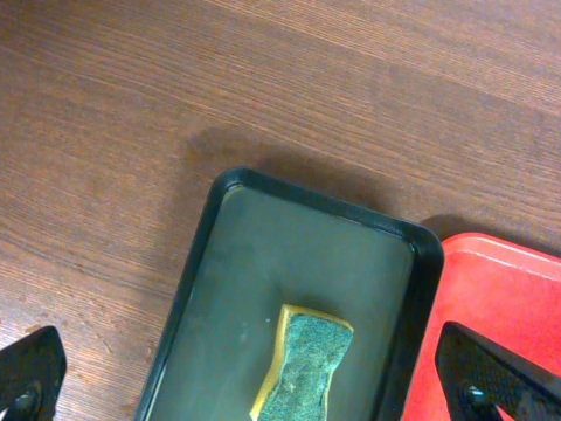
the red tray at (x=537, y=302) z-depth = 0.33 metres
sideways move to the red tray = 0.25 metres to the right
the sponge horizontal side vs hand = right
